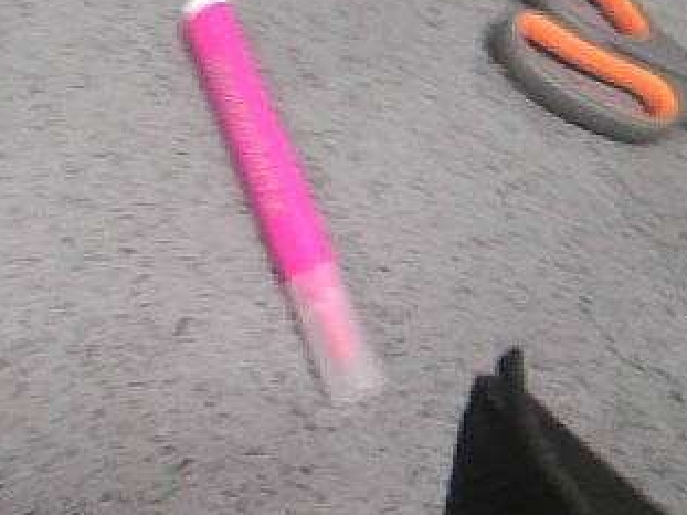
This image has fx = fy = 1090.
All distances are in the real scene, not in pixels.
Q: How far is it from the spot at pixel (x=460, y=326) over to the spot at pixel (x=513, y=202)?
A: About 2.1 inches
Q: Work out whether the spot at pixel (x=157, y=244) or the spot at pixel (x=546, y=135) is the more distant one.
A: The spot at pixel (x=546, y=135)
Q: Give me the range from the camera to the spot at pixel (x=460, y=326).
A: About 12.6 inches
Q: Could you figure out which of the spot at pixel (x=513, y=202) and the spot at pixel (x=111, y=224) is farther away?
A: The spot at pixel (x=513, y=202)
